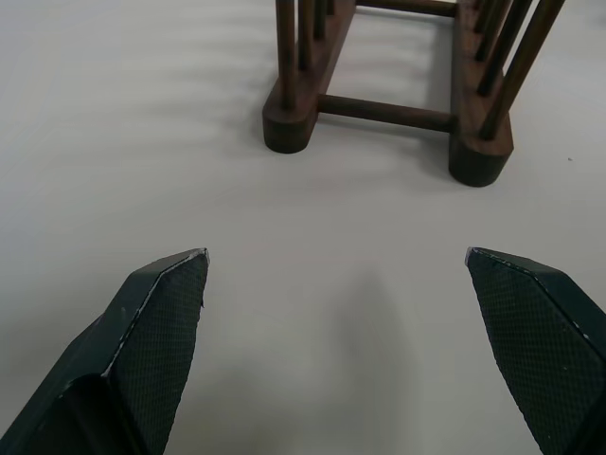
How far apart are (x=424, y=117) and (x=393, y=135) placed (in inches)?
0.79

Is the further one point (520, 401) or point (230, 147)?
point (230, 147)

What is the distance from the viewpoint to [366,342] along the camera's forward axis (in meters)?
0.13

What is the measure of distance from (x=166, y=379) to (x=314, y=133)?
0.16 meters

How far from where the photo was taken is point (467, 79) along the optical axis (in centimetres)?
20.6

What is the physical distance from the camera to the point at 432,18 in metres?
0.31

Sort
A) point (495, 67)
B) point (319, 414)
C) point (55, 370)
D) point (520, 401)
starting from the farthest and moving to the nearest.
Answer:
point (495, 67), point (319, 414), point (520, 401), point (55, 370)

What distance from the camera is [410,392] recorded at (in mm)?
118

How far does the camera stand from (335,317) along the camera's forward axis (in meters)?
0.14

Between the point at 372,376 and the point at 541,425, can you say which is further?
the point at 372,376

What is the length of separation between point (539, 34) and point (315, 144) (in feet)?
0.35

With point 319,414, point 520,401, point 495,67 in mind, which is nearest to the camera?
point 520,401

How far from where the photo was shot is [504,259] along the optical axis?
0.09 meters

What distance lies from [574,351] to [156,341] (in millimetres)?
74

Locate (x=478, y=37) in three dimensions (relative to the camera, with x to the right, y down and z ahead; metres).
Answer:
(0.114, -0.124, 0.239)

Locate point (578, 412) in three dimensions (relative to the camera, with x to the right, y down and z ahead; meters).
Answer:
(0.046, 0.031, 0.062)

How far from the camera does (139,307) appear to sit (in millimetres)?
66

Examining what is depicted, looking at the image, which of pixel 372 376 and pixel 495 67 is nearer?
pixel 372 376

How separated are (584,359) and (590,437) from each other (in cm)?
1.2

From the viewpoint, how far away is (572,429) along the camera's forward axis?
0.207 ft

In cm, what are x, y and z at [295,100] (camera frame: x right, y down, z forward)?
(-0.3, -6.6, 19.2)

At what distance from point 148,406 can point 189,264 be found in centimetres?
3.3

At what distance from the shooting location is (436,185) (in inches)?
7.33
